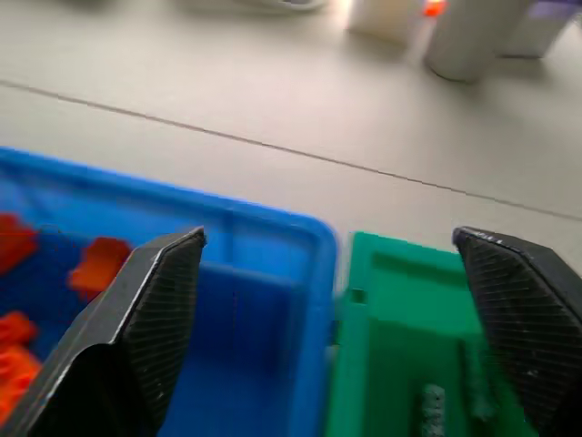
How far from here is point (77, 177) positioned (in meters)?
0.171

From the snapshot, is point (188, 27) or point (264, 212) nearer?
point (264, 212)

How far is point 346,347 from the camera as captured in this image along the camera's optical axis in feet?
0.461

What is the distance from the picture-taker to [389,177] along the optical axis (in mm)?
301

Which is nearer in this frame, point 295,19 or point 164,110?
point 164,110

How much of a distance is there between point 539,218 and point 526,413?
28.4 centimetres

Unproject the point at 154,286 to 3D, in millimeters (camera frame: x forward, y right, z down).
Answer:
(66, -24, 12)

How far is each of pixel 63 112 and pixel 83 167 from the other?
0.526 feet

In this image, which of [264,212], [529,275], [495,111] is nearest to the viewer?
[529,275]

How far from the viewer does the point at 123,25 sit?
1.207 feet

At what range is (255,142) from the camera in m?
0.306

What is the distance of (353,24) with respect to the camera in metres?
0.412

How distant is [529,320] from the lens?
0.068 metres

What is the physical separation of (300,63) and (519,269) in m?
0.351

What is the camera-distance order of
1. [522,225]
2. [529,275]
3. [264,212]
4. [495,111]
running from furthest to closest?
[495,111] → [522,225] → [264,212] → [529,275]

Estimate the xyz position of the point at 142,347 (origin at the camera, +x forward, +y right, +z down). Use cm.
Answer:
(6.1, -2.5, 2.2)

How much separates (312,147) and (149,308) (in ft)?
0.860

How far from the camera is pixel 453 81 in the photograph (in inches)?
15.54

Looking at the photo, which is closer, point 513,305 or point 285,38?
point 513,305

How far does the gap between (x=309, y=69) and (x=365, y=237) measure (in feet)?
0.867

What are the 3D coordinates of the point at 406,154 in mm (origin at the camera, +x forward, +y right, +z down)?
(320, 107, -57)

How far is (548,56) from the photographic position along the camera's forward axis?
45.0cm

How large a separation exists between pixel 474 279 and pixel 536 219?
261 millimetres
